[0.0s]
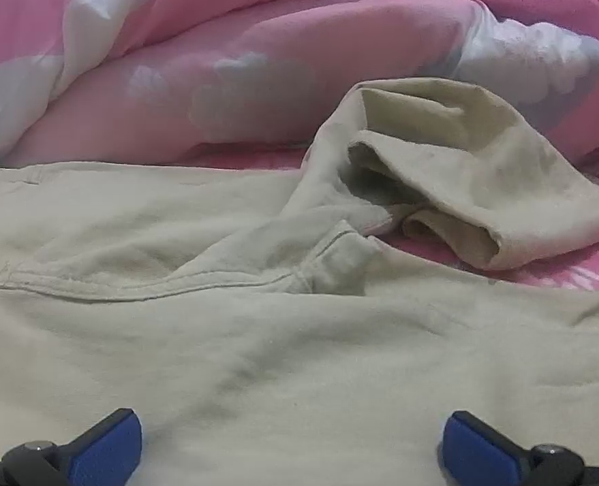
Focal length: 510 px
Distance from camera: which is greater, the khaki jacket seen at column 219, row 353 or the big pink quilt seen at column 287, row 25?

the big pink quilt

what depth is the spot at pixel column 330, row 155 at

0.301m

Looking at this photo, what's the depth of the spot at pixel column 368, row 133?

0.323m

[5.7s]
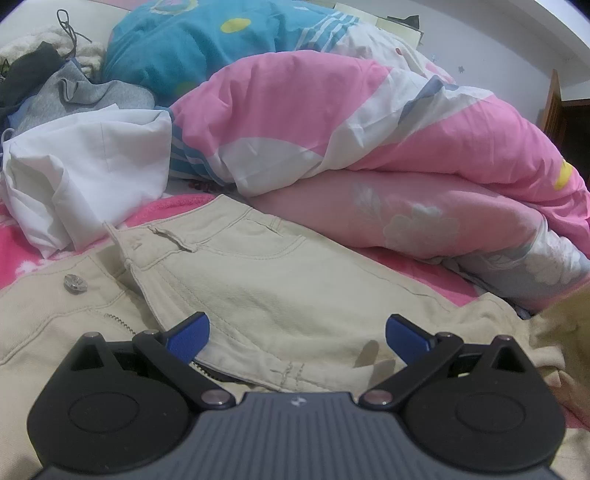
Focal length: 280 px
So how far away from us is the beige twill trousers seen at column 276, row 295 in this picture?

0.184m

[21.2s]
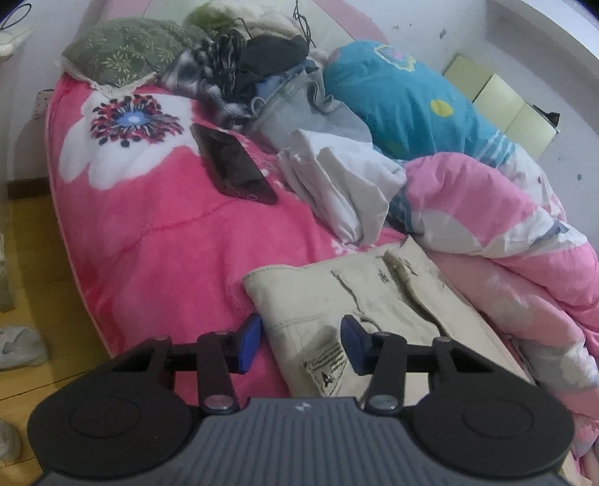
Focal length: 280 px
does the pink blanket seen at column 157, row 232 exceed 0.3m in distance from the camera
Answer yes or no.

no

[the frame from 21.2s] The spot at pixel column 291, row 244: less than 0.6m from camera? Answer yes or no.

yes

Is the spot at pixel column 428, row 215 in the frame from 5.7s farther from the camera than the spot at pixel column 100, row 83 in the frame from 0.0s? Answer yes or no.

no

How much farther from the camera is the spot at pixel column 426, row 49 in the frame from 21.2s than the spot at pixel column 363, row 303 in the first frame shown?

1.237m

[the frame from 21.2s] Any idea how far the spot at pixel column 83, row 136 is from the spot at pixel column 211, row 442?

0.348m

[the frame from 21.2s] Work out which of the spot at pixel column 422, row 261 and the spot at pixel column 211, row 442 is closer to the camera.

the spot at pixel column 211, row 442

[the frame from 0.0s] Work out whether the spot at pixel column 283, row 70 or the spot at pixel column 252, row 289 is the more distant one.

the spot at pixel column 283, row 70

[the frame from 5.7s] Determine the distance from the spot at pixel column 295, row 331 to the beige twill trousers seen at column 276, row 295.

0.029m

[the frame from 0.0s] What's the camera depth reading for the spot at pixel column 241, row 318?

0.169m

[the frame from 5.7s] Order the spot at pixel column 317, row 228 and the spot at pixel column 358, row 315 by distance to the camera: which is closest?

the spot at pixel column 358, row 315

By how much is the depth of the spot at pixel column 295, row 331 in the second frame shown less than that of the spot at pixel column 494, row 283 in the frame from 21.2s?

0.246m

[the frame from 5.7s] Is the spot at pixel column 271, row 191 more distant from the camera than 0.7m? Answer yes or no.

no

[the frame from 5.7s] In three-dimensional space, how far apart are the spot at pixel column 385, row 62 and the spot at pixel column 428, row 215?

0.330m

